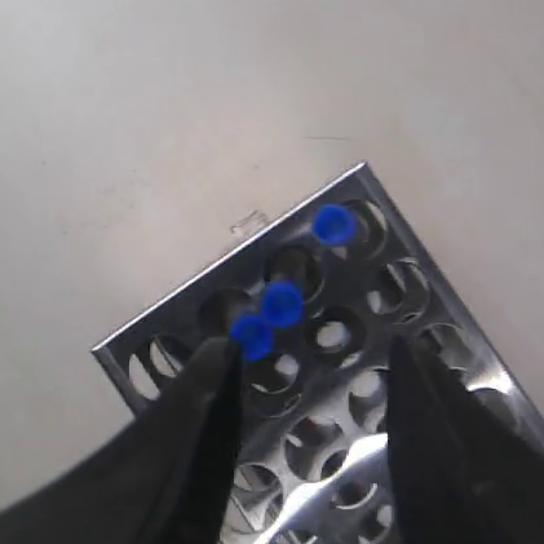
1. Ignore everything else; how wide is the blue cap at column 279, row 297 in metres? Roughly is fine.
approx. 0.01 m
